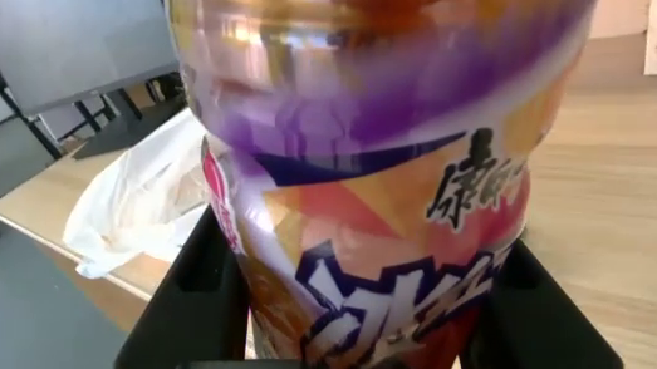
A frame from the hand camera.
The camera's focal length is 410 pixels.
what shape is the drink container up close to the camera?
roughly cylindrical
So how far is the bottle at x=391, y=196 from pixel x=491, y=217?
That's roughly 2.0 cm.
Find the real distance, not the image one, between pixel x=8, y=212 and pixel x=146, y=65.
Approximately 39.4 cm.
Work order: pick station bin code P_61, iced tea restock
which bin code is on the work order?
P_61
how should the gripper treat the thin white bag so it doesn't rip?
pinch gently, don't yank
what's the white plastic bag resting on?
The white plastic bag is on the wooden table.
